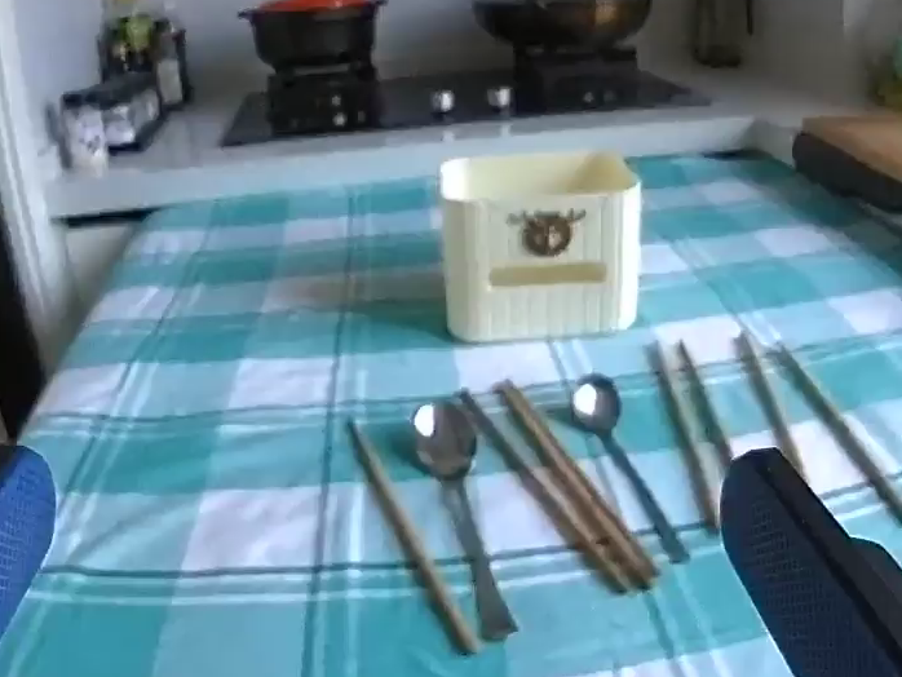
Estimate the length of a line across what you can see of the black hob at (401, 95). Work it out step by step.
Physical span ≈ 71.7 cm
Edge pixels: (239, 110), (651, 74)
Apparent span = sqrt((651 - 239)^2 + (110 - 74)^2) = 414 px
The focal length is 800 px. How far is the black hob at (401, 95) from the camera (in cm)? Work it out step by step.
Distance = focal length * physical span / apparent span = 800 * 71.7 / 414 = 138.6 cm
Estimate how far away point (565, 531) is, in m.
0.433
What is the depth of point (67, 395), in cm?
61.9
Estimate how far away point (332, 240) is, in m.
0.914
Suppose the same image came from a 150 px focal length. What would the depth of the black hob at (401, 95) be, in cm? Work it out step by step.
Distance = focal length * physical span / apparent span = 150 * 71.7 / 414 = 26.0 cm
